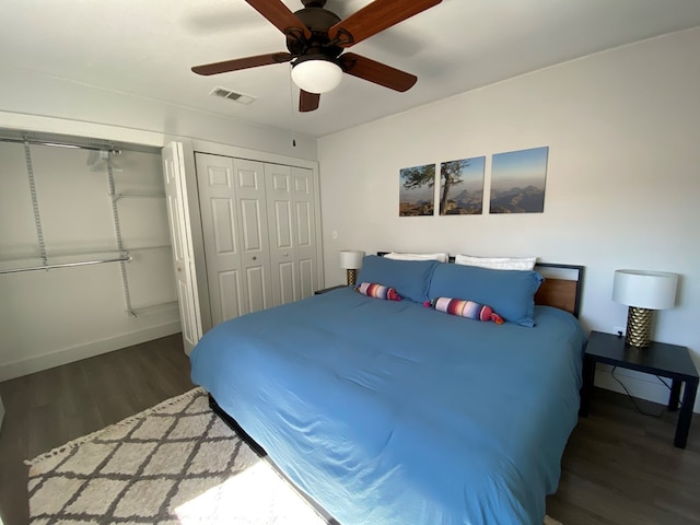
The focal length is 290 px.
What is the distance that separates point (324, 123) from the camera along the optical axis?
11.1 ft

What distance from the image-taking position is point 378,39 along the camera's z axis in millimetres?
1841

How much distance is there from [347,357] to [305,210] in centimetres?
283

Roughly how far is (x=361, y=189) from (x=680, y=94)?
2.67 m

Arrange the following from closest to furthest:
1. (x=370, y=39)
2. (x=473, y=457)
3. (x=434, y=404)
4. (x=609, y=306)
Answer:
(x=473, y=457), (x=434, y=404), (x=370, y=39), (x=609, y=306)

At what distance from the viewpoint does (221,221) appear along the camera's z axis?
3213 millimetres

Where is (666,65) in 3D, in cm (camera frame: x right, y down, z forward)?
(207, -129, 189)

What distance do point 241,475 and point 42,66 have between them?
3065 mm

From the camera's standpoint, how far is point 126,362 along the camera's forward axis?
2.96 metres

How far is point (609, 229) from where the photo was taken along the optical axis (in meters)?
2.16

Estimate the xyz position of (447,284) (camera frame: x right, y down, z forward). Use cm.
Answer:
(82, 19, 241)

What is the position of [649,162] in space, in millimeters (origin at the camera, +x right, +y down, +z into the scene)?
(2073, -694, 2002)

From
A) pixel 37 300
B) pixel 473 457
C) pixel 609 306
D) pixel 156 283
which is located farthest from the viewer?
pixel 156 283

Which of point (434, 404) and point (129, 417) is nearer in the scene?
point (434, 404)

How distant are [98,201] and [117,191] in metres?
0.21

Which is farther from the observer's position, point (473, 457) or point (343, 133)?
point (343, 133)

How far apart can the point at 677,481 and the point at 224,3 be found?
3.43 metres

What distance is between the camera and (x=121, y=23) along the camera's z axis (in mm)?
1630

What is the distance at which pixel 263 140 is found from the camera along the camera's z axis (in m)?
3.49

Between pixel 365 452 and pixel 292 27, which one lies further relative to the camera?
pixel 292 27

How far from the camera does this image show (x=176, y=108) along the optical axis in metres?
2.82

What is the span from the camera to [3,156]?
2615 millimetres

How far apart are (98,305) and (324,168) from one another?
3.13 meters
